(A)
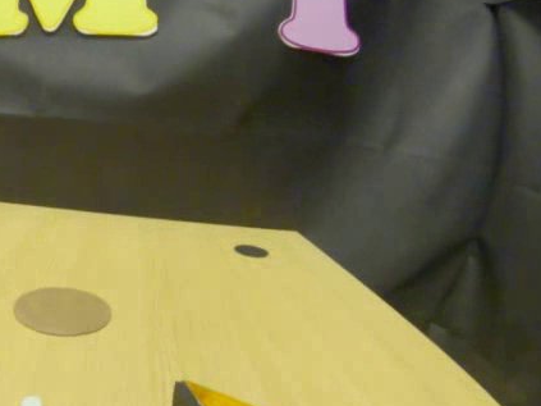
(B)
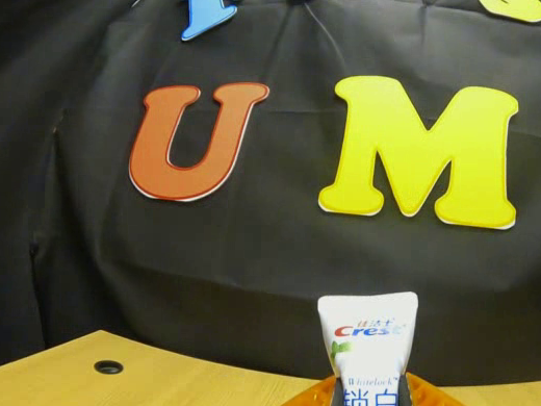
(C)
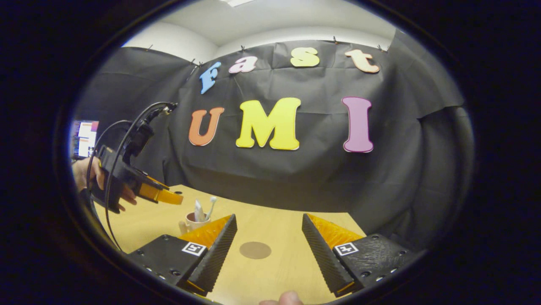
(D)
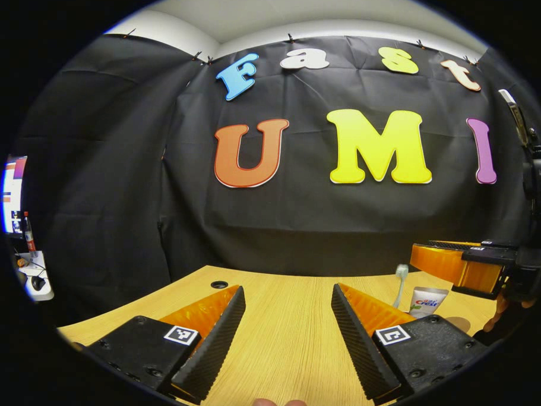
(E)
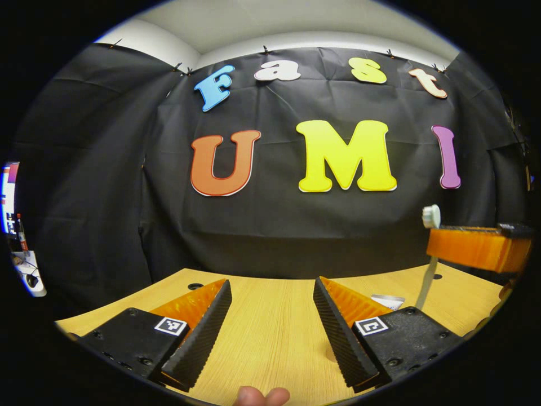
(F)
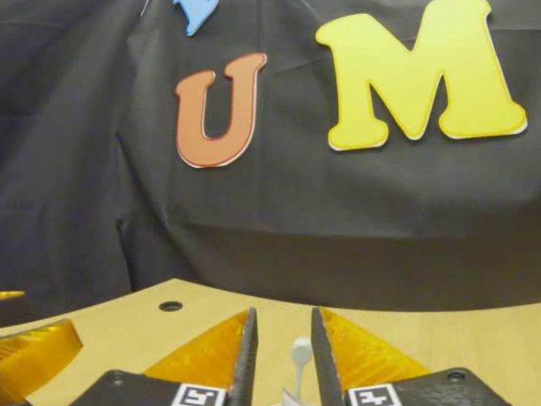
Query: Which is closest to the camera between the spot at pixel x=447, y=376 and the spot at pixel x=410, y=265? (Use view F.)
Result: The spot at pixel x=447, y=376 is in front.
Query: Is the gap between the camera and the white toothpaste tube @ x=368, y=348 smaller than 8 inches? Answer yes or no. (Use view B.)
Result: yes
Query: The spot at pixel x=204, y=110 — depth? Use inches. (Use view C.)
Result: The spot at pixel x=204, y=110 sits about 34.3 inches away.
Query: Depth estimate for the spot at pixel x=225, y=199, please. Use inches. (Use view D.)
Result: The depth is 25.5 inches.
